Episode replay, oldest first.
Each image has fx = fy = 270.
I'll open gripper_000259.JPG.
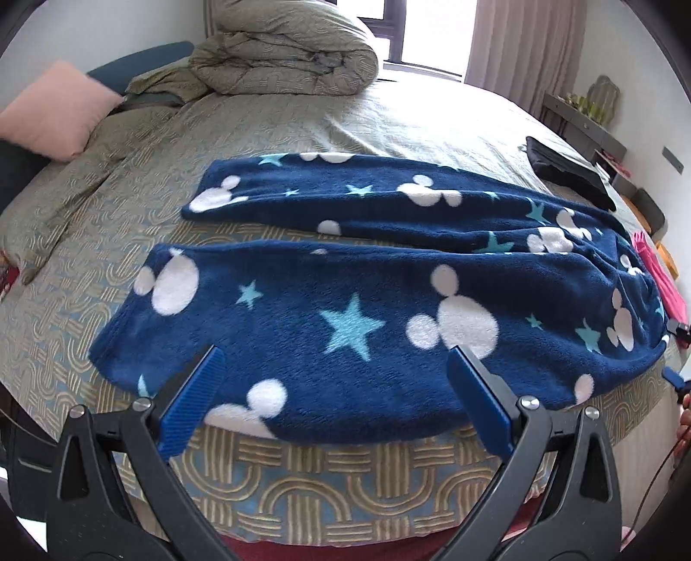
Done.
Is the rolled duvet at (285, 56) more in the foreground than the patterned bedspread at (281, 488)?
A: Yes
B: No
B
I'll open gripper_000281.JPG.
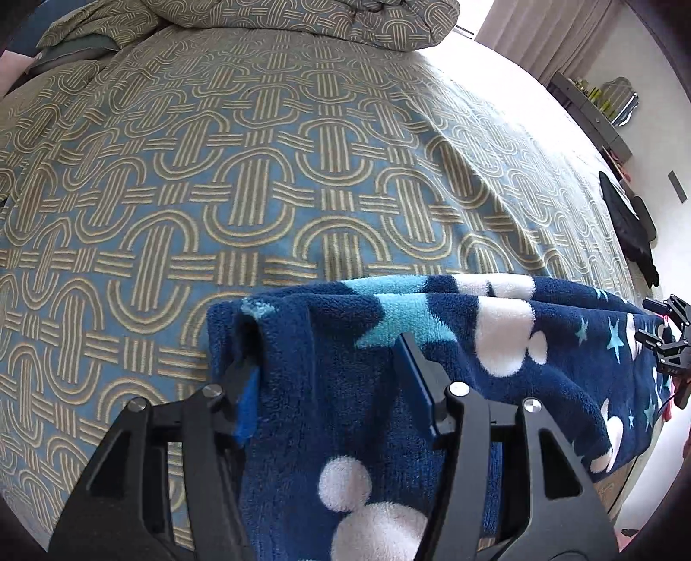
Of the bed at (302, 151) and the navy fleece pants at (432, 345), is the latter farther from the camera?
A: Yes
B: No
B
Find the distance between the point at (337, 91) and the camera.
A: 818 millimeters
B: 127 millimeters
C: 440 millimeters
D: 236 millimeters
D
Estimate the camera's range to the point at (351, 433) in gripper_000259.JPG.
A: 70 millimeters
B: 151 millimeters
B
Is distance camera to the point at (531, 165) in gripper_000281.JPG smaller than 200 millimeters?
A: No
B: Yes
A
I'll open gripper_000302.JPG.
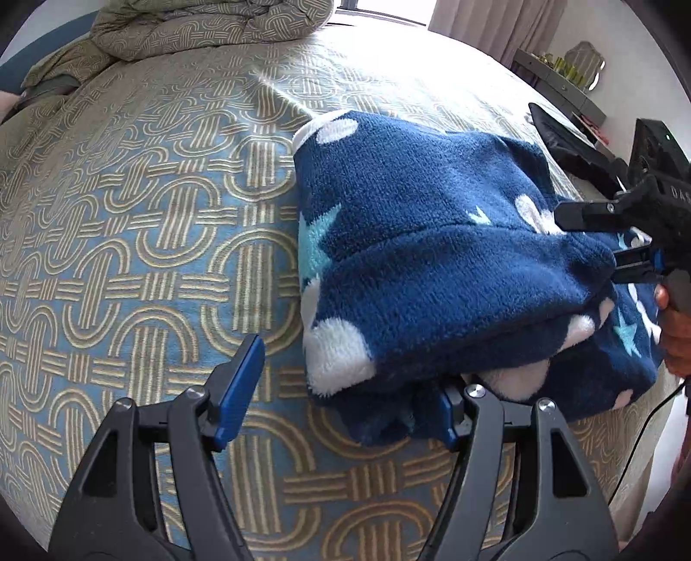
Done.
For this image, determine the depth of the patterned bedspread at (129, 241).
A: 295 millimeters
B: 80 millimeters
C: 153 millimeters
C
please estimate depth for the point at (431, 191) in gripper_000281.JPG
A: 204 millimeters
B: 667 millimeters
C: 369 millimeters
A
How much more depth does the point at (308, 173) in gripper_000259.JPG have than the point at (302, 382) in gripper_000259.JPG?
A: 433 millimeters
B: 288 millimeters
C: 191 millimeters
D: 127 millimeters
C
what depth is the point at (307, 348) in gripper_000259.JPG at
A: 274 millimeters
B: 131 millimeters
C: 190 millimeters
C
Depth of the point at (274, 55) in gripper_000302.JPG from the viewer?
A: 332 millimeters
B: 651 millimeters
A
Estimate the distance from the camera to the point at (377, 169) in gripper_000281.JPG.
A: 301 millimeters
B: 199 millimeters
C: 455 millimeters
B
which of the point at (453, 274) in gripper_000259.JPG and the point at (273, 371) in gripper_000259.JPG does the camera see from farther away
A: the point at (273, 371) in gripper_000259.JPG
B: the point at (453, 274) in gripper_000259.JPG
B
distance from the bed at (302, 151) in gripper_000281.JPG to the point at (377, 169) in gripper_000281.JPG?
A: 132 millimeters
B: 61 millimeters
B
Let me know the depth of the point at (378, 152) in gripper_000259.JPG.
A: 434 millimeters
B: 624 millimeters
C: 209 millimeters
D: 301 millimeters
A
